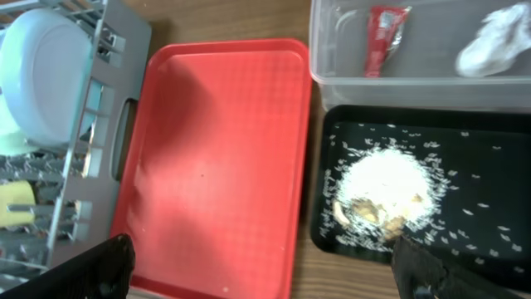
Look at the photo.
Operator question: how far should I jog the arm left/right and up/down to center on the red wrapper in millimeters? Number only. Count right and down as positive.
[164, -57]
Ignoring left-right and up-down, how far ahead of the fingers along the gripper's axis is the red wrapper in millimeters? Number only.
328
